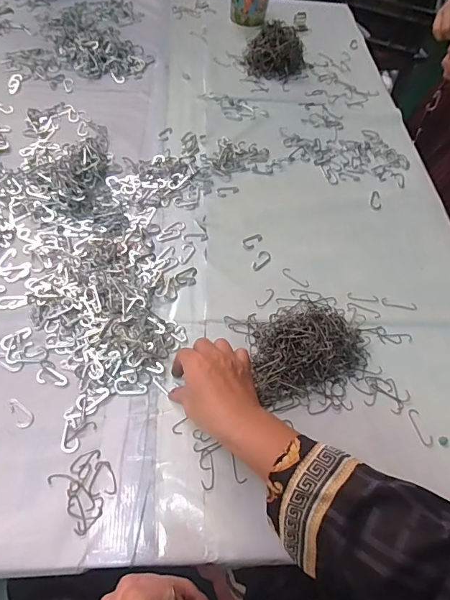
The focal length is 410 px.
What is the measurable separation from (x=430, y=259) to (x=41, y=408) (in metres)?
0.567

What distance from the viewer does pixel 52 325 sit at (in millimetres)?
485

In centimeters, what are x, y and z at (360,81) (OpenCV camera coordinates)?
(28.3, -45.6, 89.1)

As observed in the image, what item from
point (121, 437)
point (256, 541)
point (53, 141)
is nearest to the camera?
point (256, 541)

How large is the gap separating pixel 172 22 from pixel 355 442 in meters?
0.992

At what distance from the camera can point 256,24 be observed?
0.980m

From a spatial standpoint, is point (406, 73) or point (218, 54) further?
point (406, 73)

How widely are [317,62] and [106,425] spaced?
0.878 m

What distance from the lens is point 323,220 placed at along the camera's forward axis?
642 mm

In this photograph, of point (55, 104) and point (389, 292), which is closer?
point (389, 292)

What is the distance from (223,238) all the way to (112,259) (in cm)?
16.1

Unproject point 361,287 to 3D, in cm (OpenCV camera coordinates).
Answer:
(18.8, -1.6, 57.0)

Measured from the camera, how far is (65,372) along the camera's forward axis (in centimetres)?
45.3

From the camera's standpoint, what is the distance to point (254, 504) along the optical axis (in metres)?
0.398

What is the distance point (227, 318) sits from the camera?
0.515 metres

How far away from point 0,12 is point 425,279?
105.4 centimetres

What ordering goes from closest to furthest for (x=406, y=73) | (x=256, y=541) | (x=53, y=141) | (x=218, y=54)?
(x=256, y=541) < (x=53, y=141) < (x=218, y=54) < (x=406, y=73)

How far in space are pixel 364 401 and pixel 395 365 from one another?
0.064 m

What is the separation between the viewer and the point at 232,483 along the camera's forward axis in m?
0.406

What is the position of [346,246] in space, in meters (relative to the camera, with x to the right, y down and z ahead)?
(0.180, -0.078, 0.619)

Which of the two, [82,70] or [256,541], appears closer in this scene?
[256,541]

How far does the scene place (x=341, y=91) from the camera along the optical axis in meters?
0.861

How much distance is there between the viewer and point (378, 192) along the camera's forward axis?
27.05 inches
